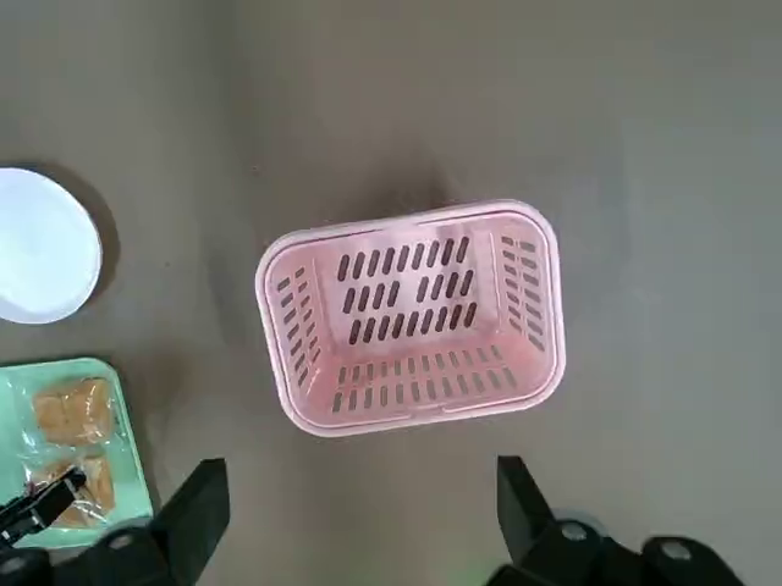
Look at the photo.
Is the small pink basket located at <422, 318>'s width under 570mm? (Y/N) Y
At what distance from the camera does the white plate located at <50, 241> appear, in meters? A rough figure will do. Approximately 0.57m
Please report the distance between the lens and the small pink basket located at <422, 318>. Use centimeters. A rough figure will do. Approximately 59cm
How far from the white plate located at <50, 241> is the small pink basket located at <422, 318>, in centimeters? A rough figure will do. Approximately 46cm
